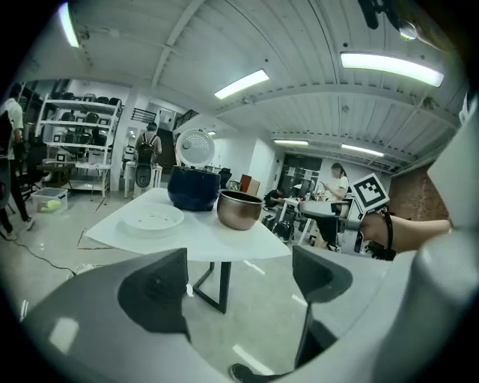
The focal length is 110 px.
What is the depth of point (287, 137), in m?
3.571
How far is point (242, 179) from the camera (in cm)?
387.6
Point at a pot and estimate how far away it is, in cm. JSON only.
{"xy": [239, 209], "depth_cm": 44.1}
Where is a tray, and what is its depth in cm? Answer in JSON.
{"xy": [153, 218], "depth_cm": 36.5}
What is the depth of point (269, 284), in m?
0.959
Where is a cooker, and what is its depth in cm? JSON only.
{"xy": [193, 188], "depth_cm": 50.0}
